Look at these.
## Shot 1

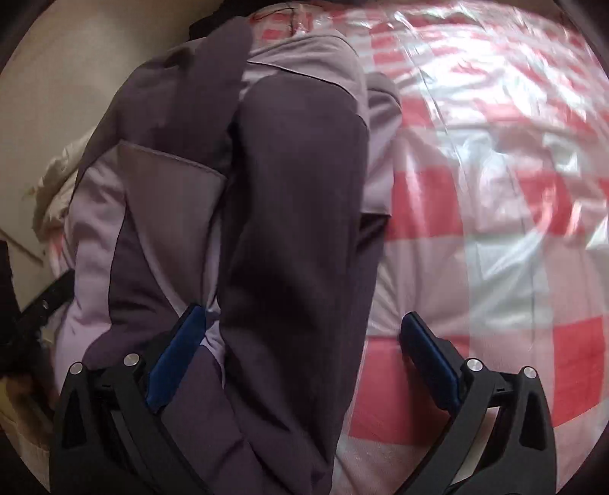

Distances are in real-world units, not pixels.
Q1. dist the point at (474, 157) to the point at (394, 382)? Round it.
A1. roughly 6 inches

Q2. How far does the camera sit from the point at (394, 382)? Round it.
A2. roughly 3 inches

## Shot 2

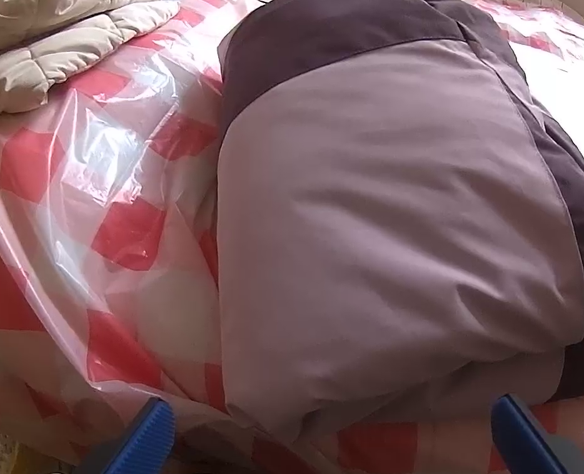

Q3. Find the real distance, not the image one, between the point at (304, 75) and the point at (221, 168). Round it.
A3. roughly 3 inches

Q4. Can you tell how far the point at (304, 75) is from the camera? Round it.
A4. roughly 9 inches

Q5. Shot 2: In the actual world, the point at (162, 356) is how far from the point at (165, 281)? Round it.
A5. roughly 2 inches

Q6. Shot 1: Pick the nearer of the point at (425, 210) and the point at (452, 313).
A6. the point at (452, 313)

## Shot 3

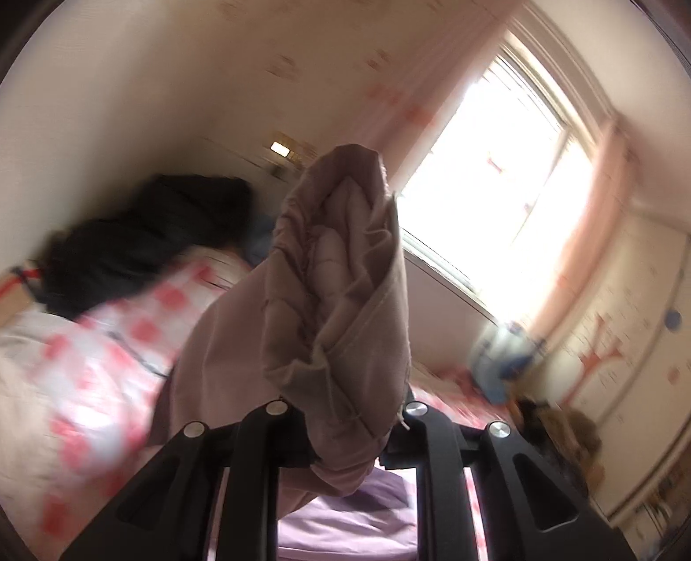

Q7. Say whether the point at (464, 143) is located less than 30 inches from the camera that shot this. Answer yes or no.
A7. no

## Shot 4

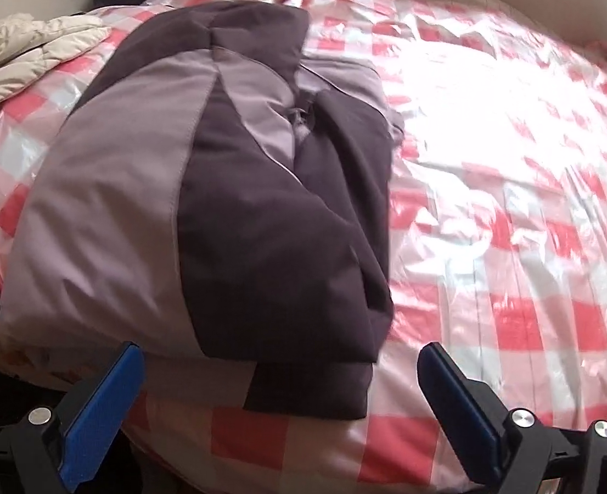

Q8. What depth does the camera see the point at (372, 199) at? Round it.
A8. roughly 9 inches

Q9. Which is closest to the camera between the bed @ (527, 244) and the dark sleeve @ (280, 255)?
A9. the dark sleeve

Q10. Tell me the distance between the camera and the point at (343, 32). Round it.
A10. roughly 26 inches

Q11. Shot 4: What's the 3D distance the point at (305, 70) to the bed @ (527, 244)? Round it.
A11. roughly 12 inches

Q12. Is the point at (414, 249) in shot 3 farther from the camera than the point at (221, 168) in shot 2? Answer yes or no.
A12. yes

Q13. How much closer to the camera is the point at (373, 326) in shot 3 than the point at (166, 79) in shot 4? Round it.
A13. 5 inches

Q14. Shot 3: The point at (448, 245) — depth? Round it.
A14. roughly 50 inches

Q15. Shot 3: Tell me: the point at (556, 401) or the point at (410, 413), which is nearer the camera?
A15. the point at (410, 413)

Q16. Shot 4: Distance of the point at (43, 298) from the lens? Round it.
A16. roughly 6 inches

